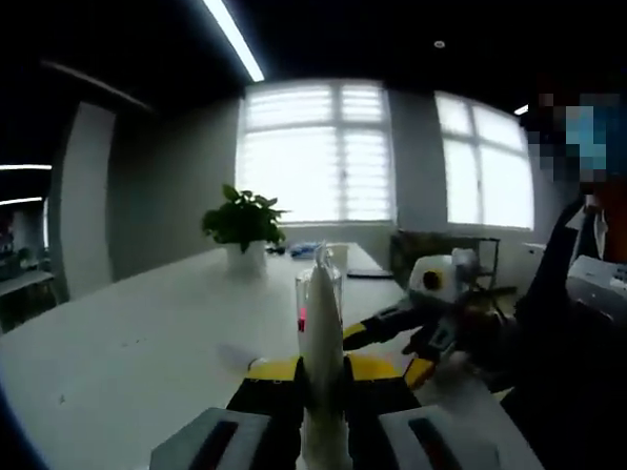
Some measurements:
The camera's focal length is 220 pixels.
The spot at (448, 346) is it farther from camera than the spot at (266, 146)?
Nope.
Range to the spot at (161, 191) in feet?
~8.0ft.
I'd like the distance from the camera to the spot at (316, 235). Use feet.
~7.9ft.
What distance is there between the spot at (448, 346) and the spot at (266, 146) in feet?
~8.5ft.
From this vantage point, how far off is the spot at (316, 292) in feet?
~0.3ft.
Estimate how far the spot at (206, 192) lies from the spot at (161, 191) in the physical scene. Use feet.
~2.5ft.
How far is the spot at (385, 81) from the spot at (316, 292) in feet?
~9.9ft.
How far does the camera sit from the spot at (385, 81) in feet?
~7.2ft.
